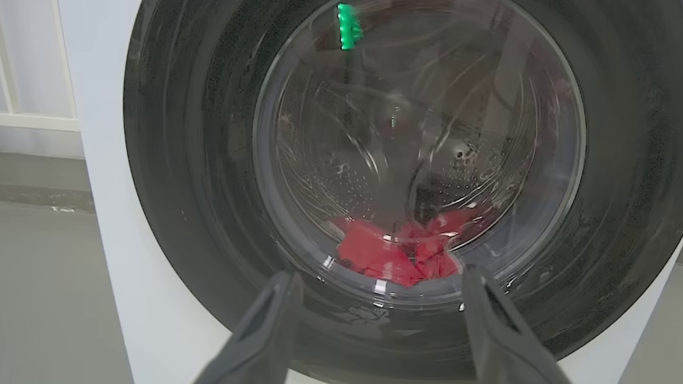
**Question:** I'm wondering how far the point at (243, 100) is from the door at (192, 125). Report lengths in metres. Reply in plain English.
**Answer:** I'd say 0.04 meters.

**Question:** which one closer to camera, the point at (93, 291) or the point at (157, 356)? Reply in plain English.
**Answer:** The point at (157, 356), it seems.

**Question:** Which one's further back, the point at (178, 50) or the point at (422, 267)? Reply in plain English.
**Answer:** The point at (422, 267) is the more distant one.

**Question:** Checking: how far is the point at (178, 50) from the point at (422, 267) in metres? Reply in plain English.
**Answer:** Roughly 0.28 meters.

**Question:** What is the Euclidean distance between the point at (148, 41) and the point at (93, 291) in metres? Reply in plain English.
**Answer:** Best guess: 0.64 meters.

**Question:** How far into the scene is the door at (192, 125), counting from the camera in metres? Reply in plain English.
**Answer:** It's about 0.33 meters away.

